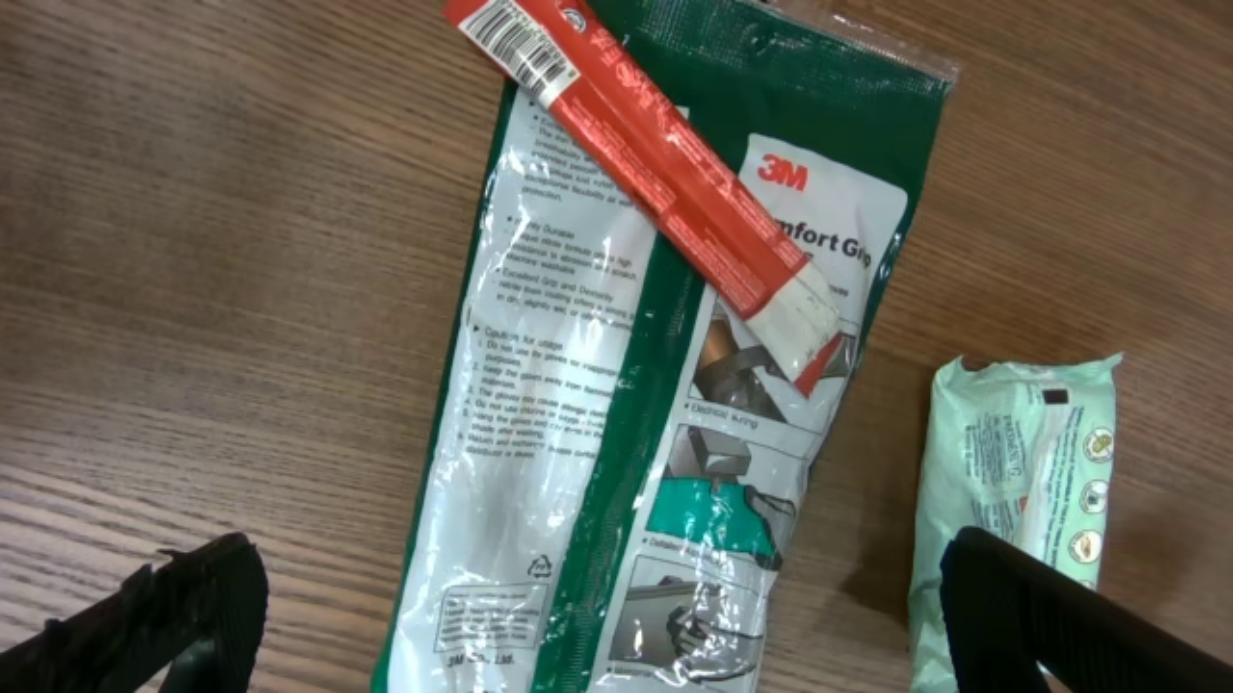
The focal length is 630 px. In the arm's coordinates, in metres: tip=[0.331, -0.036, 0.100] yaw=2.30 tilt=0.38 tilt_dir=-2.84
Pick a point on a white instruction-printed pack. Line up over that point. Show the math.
White instruction-printed pack: at (630, 434)
Going straight down, the gripper lands at: (561, 419)
Gap right in the image ~ 0.023 m
Gap up in the image ~ -0.006 m
Image right, in the arm's axes = (cos(yaw), sin(yaw)) = (cos(2.30), sin(2.30)) = (-0.666, 0.746)
Image up, in the arm's axes = (-sin(yaw), cos(yaw)) = (-0.746, -0.666)
Move = gap right * image right + gap up * image up = 0.023 * (-0.666, 0.746) + (-0.006) * (-0.746, -0.666) = (-0.011, 0.021) m
Target = tip + move = (0.331, -0.036) + (-0.011, 0.021) = (0.320, -0.015) m
Distance to move = sqrt((-0.011)**2 + 0.021**2) = 0.024 m
Lined up before the move (within 0.02 m)? 0.024 >= 0.02, so no
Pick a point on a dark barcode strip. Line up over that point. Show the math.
Dark barcode strip: at (503, 29)
Going straight down, the gripper lands at: (561, 419)
Gap right in the image ~ -0.017 m
Gap up in the image ~ 0.110 m
Image right, in the arm's axes = (cos(yaw), sin(yaw)) = (cos(2.30), sin(2.30)) = (-0.666, 0.746)
Image up, in the arm's axes = (-sin(yaw), cos(yaw)) = (-0.746, -0.666)
Move = gap right * image right + gap up * image up = -0.017 * (-0.666, 0.746) + 0.110 * (-0.746, -0.666) = (-0.071, -0.086) m
Target = tip + move = (0.331, -0.036) + (-0.071, -0.086) = (0.260, -0.122) m
Distance to move = sqrt((-0.071)**2 + (-0.086)**2) = 0.112 m
Lined up before the move (within 0.02 m)? 0.112 >= 0.02, so no
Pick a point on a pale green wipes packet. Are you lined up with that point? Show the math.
Pale green wipes packet: at (1016, 468)
Going straight down, the gripper lands at: (561, 419)
Gap right in the image ~ 0.150 m
Gap up in the image ~ -0.017 m
Image right, in the arm's axes = (cos(yaw), sin(yaw)) = (cos(2.30), sin(2.30)) = (-0.666, 0.746)
Image up, in the arm's axes = (-sin(yaw), cos(yaw)) = (-0.746, -0.666)
Move = gap right * image right + gap up * image up = 0.150 * (-0.666, 0.746) + (-0.017) * (-0.746, -0.666) = (-0.087, 0.123) m
Target = tip + move = (0.331, -0.036) + (-0.087, 0.123) = (0.244, 0.087) m
Distance to move = sqrt((-0.087)**2 + 0.123**2) = 0.151 m
Lined up (within 0.02 m)? 0.151 >= 0.02, so no
